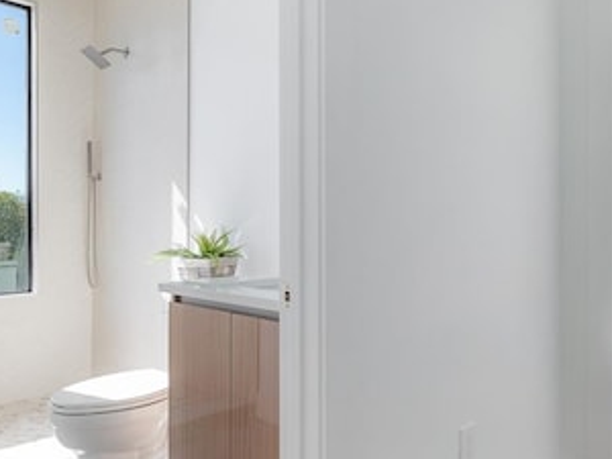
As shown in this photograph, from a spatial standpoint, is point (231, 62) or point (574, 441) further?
point (231, 62)

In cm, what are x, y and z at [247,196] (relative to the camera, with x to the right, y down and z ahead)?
(-25, -14, 254)

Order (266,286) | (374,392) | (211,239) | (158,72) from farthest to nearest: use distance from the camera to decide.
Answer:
(158,72)
(211,239)
(266,286)
(374,392)

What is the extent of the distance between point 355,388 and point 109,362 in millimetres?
2670

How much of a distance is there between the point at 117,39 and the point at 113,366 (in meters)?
1.95

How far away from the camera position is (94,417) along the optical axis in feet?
6.38

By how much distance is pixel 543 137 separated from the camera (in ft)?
6.66

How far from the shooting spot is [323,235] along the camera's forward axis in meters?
1.17

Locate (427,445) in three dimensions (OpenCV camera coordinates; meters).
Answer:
(0.32, 0.57, 1.45)

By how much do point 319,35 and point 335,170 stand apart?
28 cm

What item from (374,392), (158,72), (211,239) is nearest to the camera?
(374,392)

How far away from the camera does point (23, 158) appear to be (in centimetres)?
356

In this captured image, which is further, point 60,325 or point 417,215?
point 60,325

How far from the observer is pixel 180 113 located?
2.93m

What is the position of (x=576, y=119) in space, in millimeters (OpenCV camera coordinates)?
(1031, -417, 2095)

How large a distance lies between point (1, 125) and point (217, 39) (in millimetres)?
1601

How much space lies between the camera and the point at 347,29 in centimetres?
124

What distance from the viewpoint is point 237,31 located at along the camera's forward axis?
2594 mm

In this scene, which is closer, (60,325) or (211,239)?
(211,239)

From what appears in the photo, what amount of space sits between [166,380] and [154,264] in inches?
43.1

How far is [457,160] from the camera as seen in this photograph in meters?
1.59

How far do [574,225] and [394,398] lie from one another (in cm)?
119

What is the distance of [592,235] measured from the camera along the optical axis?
205cm
